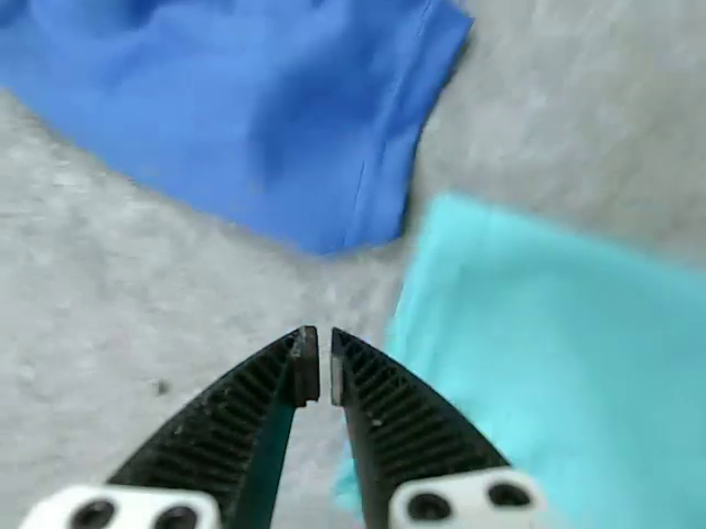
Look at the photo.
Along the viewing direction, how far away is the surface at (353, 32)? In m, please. 0.185
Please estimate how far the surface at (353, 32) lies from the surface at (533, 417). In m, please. 0.166
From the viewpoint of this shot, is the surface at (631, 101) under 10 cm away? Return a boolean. false
